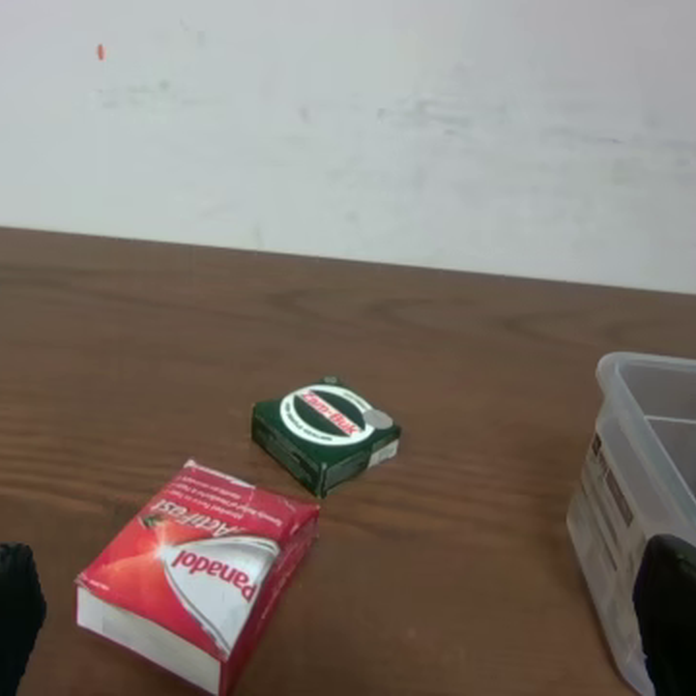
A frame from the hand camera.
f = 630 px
The side of the image the dark green Zam-Buk ointment box at pixel (325, 434) must move toward to reach the red box at pixel (184, 582) is the left.
Considering only the image's vertical axis, the way the red box at pixel (184, 582) lies from the dark green Zam-Buk ointment box at pixel (325, 434) is down.
